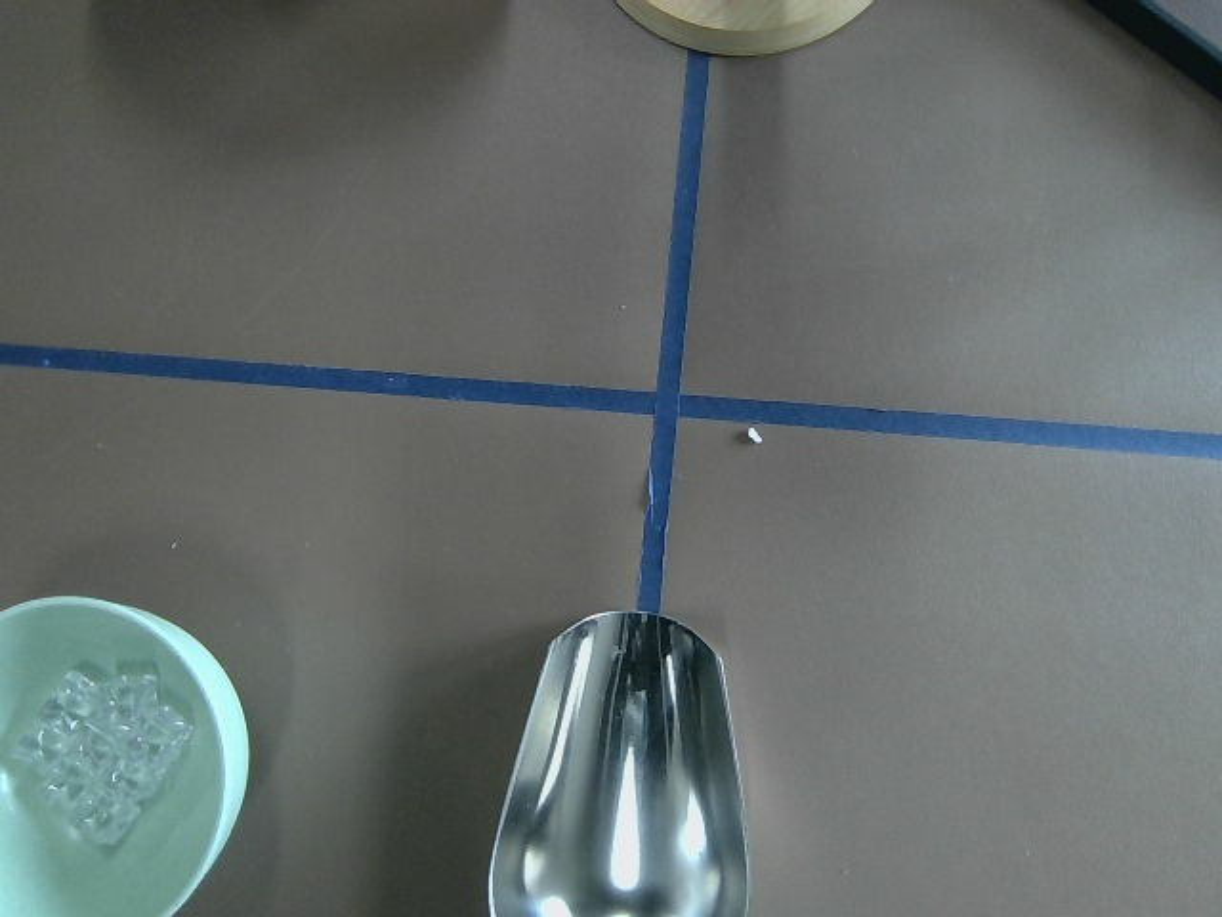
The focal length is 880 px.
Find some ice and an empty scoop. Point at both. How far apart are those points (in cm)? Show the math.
Ice: at (94, 744), depth: about 38.2 cm
Empty scoop: at (623, 782), depth: about 34.8 cm
Offset across the image: about 22.9 cm
Depth offset = 38.2 - 34.8 = 3.4 cm
Distance = sqrt(offset across the image^2 + depth offset^2) = sqrt(22.9^2 + 3.4^2) = 23.2 cm
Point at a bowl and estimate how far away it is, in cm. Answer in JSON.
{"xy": [191, 658], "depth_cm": 35.5}
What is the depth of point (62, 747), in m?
0.38
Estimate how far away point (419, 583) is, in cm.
38.6
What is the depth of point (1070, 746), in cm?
35.8
